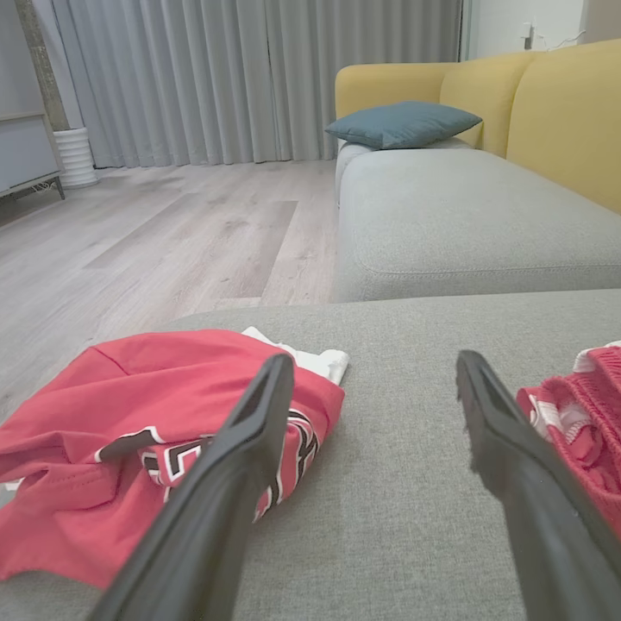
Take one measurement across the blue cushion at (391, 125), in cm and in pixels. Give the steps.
Real size ≈ 65.1 cm
Opposite edges: (325, 129), (481, 120)
Size in pixels = √((481 - 325)² + (129 - 120)²) = 156 px
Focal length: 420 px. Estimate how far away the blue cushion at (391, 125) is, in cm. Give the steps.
Distance from the camera = focal length · real size / size in pixels = 420 · 65.1 / 156 = 175.3 cm
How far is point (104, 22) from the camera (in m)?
3.006
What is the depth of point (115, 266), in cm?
157.2
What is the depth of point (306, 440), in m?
0.220
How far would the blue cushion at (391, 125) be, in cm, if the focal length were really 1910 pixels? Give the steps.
Distance from the camera = focal length · real size / size in pixels = 1910 · 65.1 / 156 = 797.1 cm
